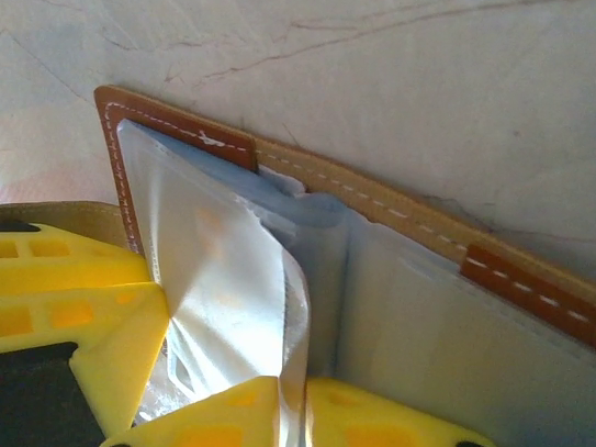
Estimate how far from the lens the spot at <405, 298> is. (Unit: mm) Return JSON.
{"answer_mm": 71}
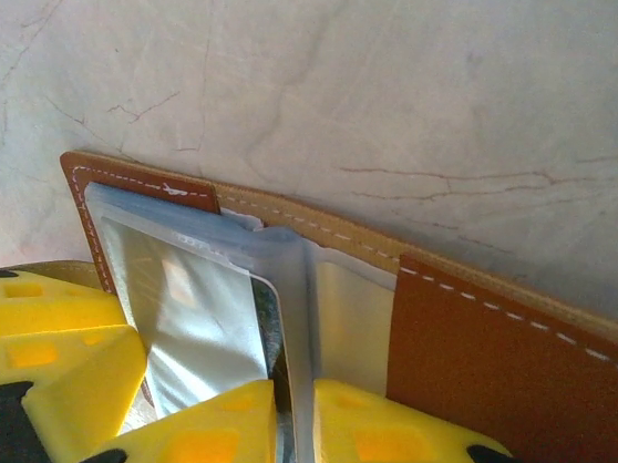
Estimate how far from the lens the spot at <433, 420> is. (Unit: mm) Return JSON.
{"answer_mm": 71}
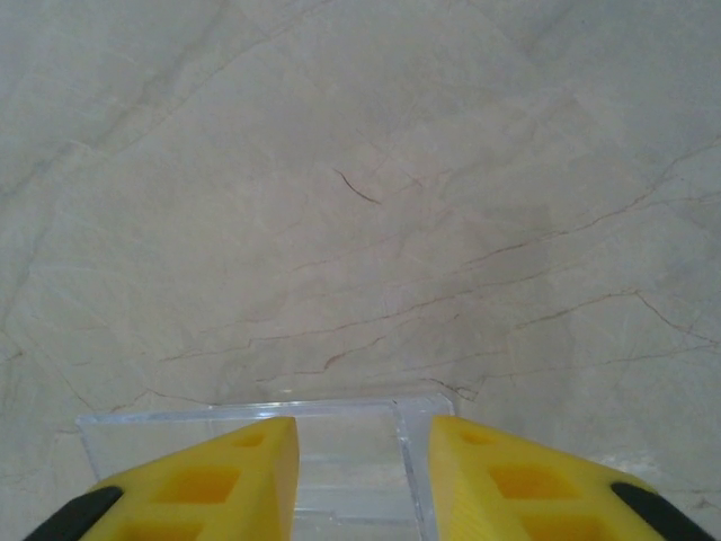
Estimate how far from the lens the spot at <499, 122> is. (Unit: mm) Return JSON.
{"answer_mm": 149}
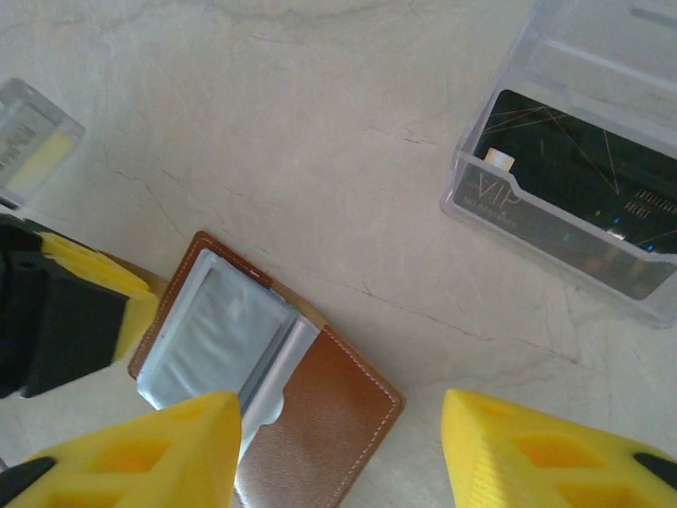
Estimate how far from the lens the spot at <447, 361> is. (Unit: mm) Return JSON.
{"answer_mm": 198}
